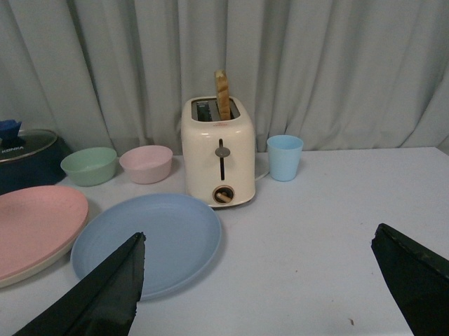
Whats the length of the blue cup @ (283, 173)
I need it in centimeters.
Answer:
10.4 centimeters
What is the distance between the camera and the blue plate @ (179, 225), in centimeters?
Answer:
49.2 centimeters
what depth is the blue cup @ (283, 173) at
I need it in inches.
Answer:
23.7 inches
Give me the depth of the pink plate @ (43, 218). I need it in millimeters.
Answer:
515 millimeters
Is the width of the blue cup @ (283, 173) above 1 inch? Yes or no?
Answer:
yes
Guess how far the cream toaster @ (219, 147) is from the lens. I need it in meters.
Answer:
0.466 meters
